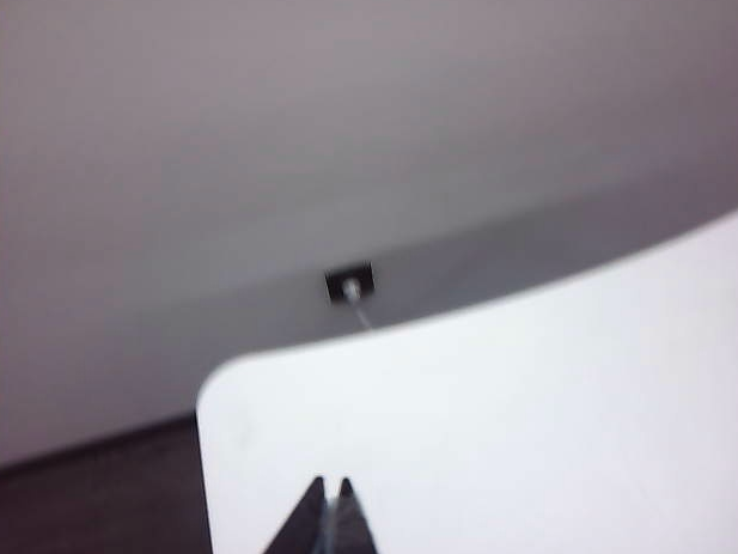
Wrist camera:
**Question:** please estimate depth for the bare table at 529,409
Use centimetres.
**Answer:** About 48.9 cm.

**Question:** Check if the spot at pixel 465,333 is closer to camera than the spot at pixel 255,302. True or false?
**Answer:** True.

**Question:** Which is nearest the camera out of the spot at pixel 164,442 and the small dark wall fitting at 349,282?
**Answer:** The small dark wall fitting at 349,282.

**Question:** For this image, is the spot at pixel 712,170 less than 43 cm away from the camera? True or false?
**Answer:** False.

